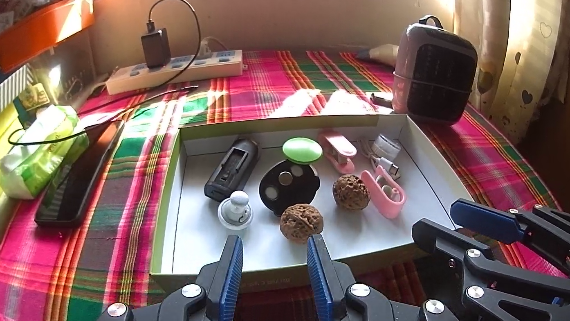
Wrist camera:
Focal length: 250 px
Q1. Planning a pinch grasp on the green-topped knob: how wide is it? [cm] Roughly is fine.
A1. 3 cm

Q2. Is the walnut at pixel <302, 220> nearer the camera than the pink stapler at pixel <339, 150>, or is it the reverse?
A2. the walnut

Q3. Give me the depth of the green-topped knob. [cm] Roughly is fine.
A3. 20 cm

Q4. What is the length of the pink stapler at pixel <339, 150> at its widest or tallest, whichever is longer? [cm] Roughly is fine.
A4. 5 cm

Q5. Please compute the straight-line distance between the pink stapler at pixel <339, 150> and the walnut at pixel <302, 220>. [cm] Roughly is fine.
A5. 8 cm

